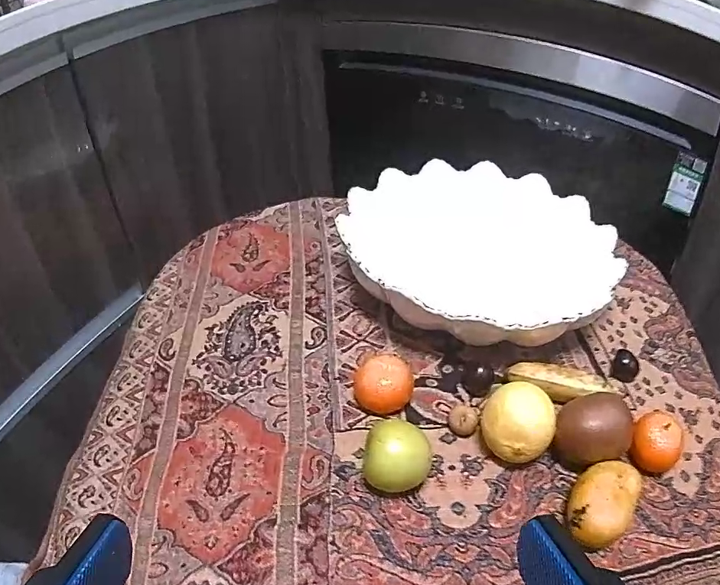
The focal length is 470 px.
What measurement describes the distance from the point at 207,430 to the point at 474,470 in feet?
0.677

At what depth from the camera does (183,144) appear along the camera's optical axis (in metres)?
0.577

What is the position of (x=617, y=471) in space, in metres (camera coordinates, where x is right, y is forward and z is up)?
(0.181, 0.273, -0.114)

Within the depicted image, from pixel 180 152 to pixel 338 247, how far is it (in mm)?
257

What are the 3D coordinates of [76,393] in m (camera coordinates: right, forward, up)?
(-0.367, 0.521, -0.118)

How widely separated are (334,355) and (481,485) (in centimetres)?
16.8

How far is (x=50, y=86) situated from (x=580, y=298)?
580 mm

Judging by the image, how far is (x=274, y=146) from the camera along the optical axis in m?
0.747

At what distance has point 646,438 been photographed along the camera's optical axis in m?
0.293

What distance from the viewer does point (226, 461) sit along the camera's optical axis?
314 millimetres

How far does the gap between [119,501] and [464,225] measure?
450 millimetres

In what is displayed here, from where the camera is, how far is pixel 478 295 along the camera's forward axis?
1.496ft

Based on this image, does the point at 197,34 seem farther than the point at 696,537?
Yes

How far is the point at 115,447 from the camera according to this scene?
0.325 meters

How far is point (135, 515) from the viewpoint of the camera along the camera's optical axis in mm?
279

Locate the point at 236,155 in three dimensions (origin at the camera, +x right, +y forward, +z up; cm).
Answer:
(-18.1, 67.6, 21.3)

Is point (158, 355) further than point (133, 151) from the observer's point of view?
No

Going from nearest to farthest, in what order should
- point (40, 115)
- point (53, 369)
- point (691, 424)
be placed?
1. point (691, 424)
2. point (40, 115)
3. point (53, 369)

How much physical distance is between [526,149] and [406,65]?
21.2cm

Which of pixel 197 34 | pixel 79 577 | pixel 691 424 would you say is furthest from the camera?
pixel 197 34

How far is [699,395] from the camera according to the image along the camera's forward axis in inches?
13.90

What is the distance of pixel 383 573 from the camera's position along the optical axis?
0.252m

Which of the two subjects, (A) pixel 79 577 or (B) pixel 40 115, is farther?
(B) pixel 40 115
